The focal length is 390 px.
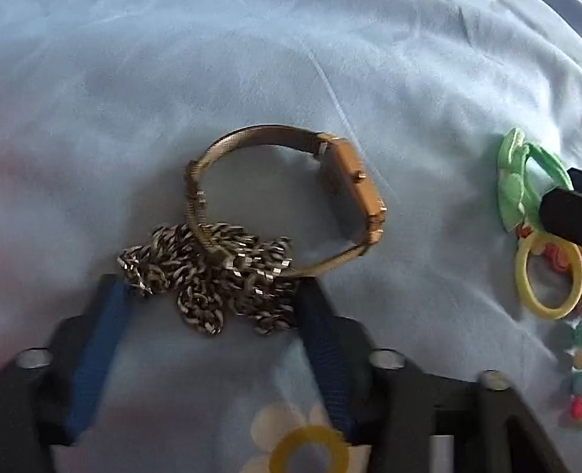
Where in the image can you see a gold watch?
[291,208]

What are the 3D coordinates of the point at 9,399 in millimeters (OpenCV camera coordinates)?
(-52, 35, 57)

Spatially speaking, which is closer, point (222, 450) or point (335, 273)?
point (222, 450)

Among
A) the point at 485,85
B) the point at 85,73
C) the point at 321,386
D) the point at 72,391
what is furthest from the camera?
the point at 485,85

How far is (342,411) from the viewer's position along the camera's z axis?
0.263 ft

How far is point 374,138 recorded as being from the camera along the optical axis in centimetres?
14.8

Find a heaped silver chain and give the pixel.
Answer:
(210, 277)

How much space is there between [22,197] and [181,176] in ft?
0.196

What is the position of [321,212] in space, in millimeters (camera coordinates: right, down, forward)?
(11, -8, 137)

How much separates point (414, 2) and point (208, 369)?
0.661 feet

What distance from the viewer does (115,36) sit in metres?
0.129

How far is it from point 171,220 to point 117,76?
61 millimetres

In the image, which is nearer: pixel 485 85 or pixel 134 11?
pixel 134 11

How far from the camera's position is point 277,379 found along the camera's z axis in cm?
11.7

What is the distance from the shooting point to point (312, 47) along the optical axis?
145 mm

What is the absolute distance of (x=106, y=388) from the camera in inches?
4.04

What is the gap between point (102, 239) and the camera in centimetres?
11.7

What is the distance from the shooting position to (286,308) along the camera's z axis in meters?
0.119
